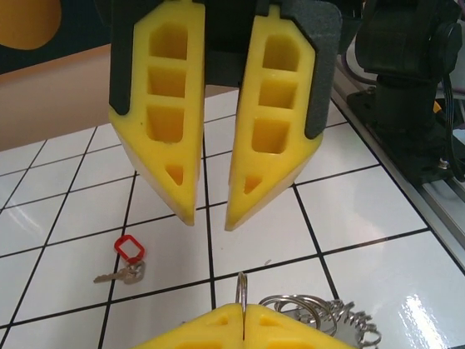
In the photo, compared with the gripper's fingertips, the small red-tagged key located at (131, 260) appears higher.
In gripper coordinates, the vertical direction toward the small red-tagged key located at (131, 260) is down.
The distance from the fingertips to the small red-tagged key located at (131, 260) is 27cm.
